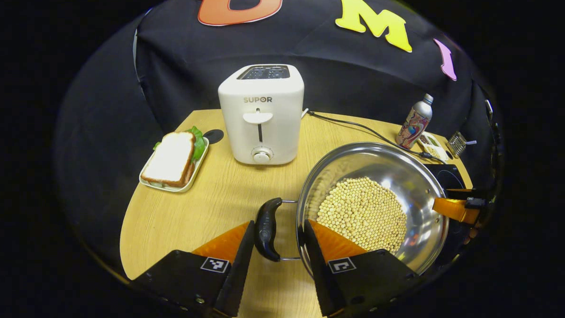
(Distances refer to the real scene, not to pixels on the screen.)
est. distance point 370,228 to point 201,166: 11.9in.
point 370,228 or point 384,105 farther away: Point 384,105.
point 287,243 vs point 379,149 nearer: Point 287,243.
